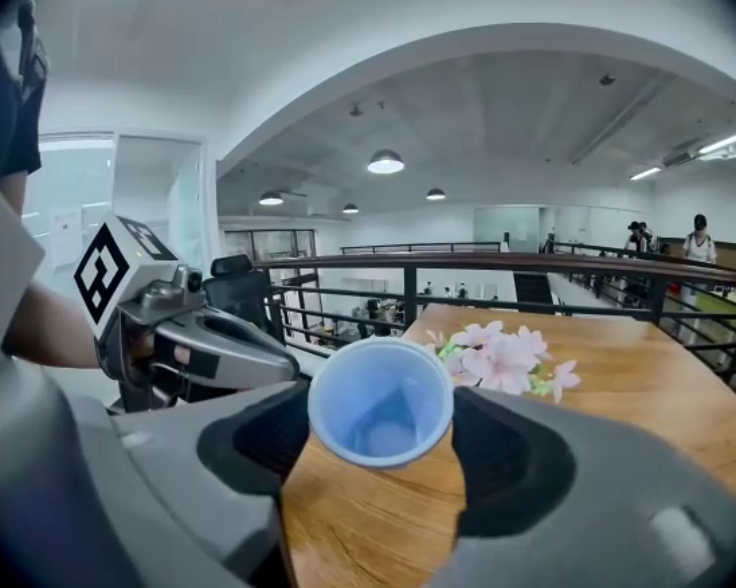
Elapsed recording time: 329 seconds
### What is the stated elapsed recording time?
329 seconds

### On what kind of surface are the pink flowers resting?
The flowers are resting on a wooden tabletop.

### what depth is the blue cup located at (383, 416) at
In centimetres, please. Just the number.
10

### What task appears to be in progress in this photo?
Gripping and moving a cup

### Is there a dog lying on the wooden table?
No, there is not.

